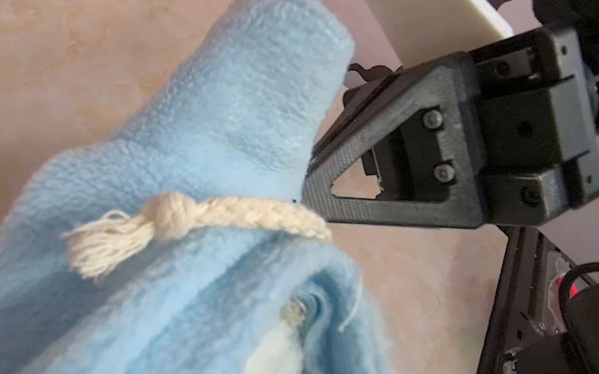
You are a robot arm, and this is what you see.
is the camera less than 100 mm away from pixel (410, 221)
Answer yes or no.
No.
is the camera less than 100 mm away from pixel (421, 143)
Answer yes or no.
No.
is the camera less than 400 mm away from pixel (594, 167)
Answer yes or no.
Yes.
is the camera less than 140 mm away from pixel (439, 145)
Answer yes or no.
No.
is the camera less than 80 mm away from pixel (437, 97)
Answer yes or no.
No.
